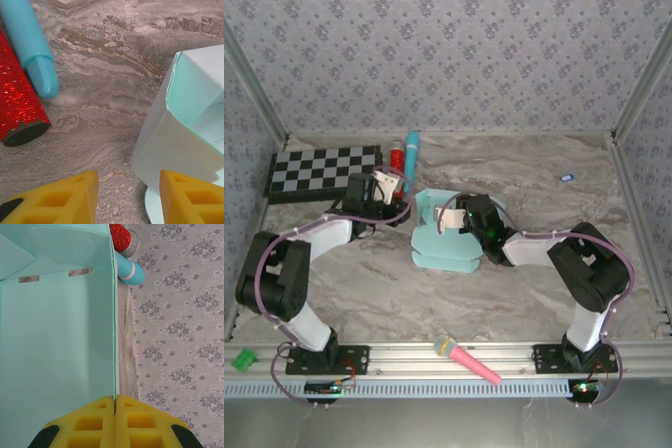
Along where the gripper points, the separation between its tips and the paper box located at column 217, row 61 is 4.7 centimetres.
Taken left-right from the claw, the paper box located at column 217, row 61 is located 5.5 centimetres right.
